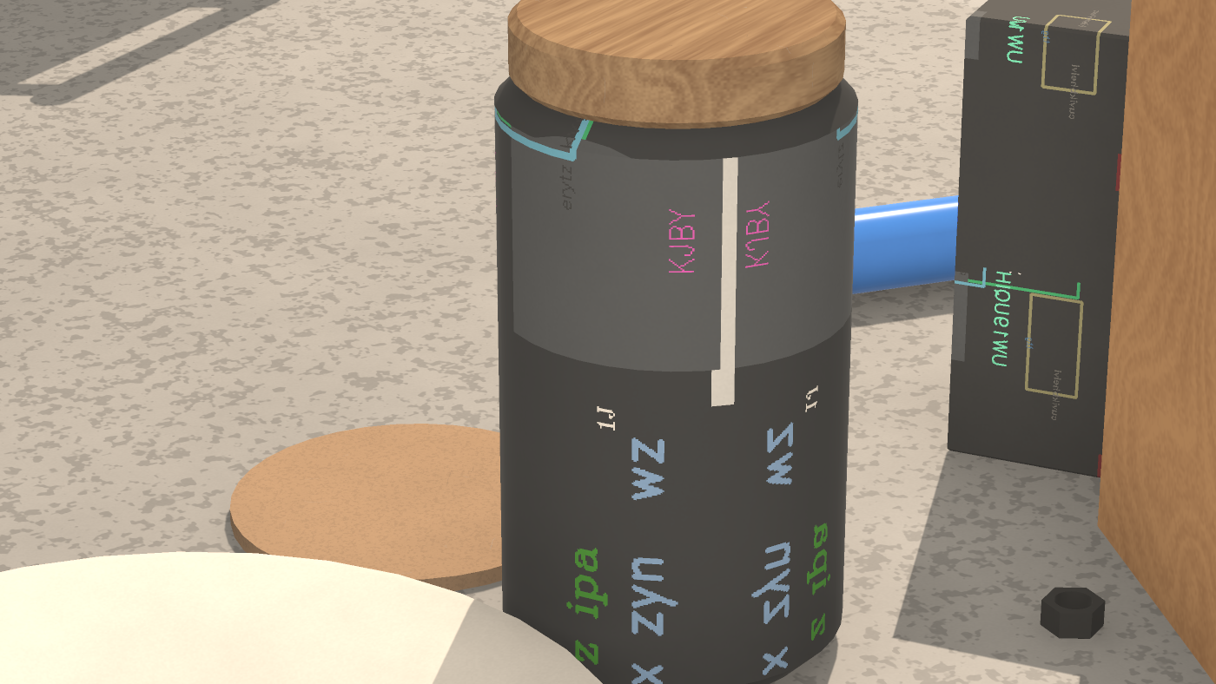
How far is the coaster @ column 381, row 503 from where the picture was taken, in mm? 808
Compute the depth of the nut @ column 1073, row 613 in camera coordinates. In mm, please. 748
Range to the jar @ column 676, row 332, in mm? 682
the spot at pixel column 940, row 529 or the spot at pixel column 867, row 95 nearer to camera spot at pixel column 940, row 529
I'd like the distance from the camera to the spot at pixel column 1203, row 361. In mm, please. 723
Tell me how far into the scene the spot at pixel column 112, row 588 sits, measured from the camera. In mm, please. 745
